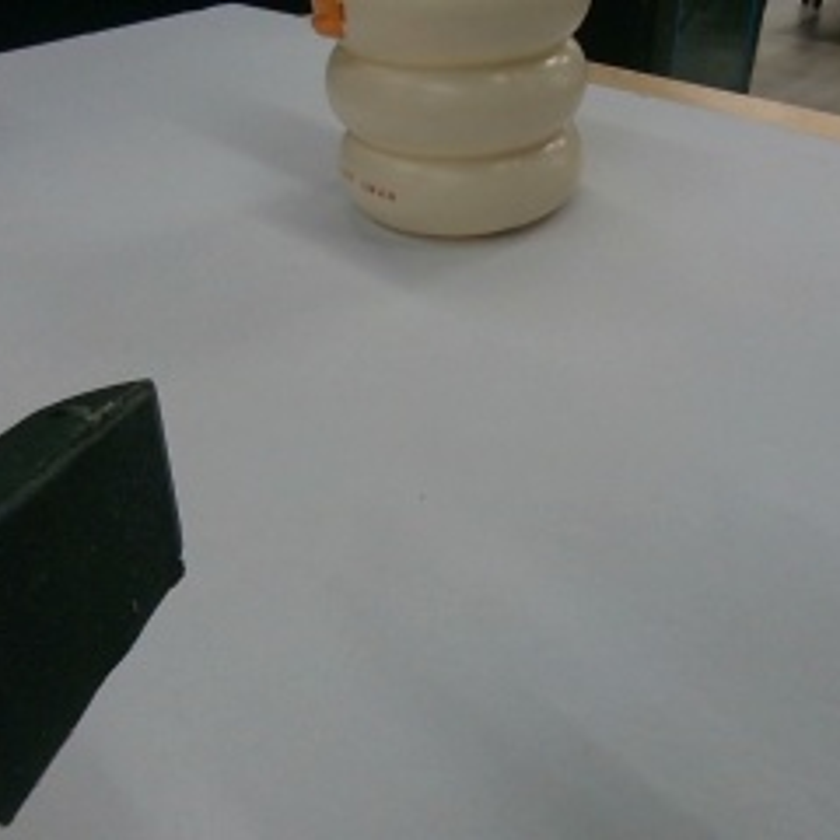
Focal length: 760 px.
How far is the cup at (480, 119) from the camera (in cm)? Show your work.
True span ≈ 8.7 cm
Endpoints: (341, 119), (572, 119)
Span in the image = 572 − 341 = 231 px
Distance = focal length × true span ÷ span in the image = 760 × 8.7 ÷ 231 = 28.6 cm
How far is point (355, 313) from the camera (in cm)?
26.5
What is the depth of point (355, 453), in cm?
21.1
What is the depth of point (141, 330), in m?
0.259
